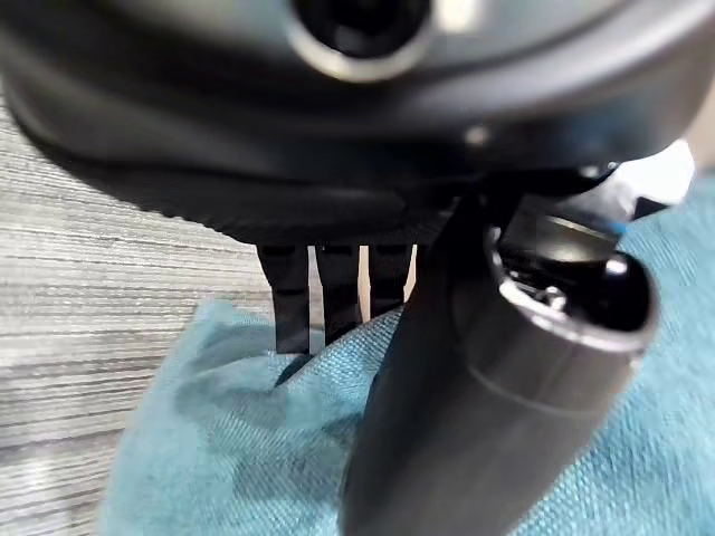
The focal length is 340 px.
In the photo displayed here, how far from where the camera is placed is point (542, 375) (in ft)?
0.21

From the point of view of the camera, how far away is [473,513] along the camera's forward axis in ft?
0.28

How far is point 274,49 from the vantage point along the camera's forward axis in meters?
0.05

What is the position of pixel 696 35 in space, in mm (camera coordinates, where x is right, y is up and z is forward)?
(44, 33, 44)

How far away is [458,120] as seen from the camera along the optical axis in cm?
5.2

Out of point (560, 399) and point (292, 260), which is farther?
point (292, 260)

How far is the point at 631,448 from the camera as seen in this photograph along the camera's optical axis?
3.36 inches

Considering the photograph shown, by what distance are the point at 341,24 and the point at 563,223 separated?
2.08 inches

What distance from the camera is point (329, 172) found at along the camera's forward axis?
60 millimetres

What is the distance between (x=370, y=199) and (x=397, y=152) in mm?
15

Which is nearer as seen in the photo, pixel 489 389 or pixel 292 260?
pixel 489 389

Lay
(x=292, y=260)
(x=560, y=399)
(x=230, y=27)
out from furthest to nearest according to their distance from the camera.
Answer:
1. (x=292, y=260)
2. (x=560, y=399)
3. (x=230, y=27)

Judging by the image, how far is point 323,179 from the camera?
2.44 inches

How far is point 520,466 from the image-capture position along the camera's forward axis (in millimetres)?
75

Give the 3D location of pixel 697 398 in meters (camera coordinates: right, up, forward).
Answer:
(0.083, -0.030, 0.086)

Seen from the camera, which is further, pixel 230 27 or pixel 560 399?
pixel 560 399

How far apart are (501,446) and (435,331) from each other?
0.03m

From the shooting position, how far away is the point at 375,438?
0.10m

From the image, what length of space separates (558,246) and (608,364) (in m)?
0.02

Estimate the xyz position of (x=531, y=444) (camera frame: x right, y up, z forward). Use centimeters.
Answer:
(3.3, -3.5, 7.2)

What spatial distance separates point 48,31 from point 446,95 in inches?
2.11

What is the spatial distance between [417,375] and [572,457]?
38 mm

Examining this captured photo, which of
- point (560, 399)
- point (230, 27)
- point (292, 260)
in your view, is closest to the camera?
point (230, 27)
